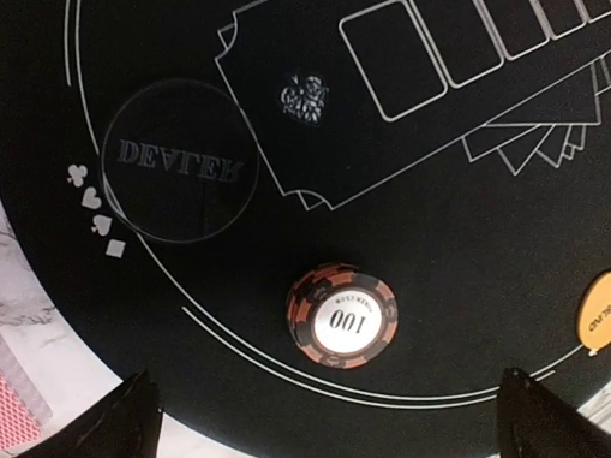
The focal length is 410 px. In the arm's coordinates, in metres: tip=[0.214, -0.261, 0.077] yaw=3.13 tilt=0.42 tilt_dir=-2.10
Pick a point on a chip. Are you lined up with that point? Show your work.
Chip: pixel (341, 309)
Where the gripper would land: (297, 326)
Gap right in the picture ≈ 0.016 m
Gap up in the picture ≈ 0.005 m
Picture right, in the arm's axes = (cos(yaw), sin(yaw)) = (cos(3.13), sin(3.13)) = (-1.000, 0.012)
Picture up, in the arm's axes = (-sin(yaw), cos(yaw)) = (-0.012, -1.000)
Move = gap right × picture right + gap up × picture up = 0.016 × (-1.000, 0.012) + 0.005 × (-0.012, -1.000) = (-0.016, -0.005) m
Goal = tip + move = (0.214, -0.261) + (-0.016, -0.005) = (0.198, -0.266) m
Length of the move = √((-0.016)² + (-0.005)²) = 0.017 m
Lined up (within 0.02 m)? 0.017 < 0.02, so yes
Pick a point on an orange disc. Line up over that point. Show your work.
Orange disc: pixel (605, 309)
Where the gripper would land: (297, 326)
Gap right in the picture ≈ 0.181 m
Gap up in the picture ≈ -0.029 m (measured parallel to the ground, though from here the point appears above the landing spot)
Picture right, in the arm's axes = (cos(yaw), sin(yaw)) = (cos(3.13), sin(3.13)) = (-1.000, 0.012)
Picture up, in the arm's axes = (-sin(yaw), cos(yaw)) = (-0.012, -1.000)
Move = gap right × picture right + gap up × picture up = 0.181 × (-1.000, 0.012) + (-0.029) × (-0.012, -1.000) = (-0.181, 0.031) m
Goal = tip + move = (0.214, -0.261) + (-0.181, 0.031) = (0.033, -0.230) m
Length of the move = √((-0.181)² + 0.031²) = 0.184 m
Lined up to begin with (within 0.02 m)? 0.184 ≥ 0.02, so no
